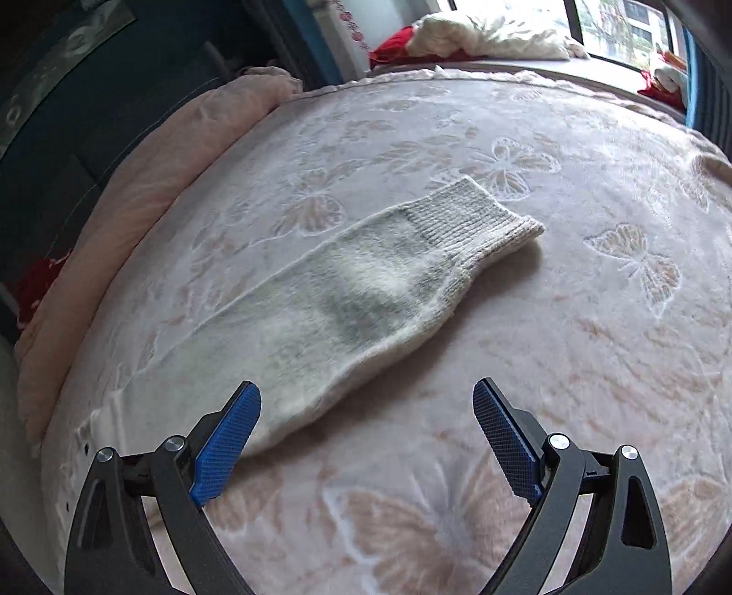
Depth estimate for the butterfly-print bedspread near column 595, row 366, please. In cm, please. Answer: 10.1
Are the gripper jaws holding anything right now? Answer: No, they're open and empty.
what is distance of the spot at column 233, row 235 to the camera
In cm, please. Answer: 30.7
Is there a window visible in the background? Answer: Yes, at the top right.
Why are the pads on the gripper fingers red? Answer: They're not red, they're blue.
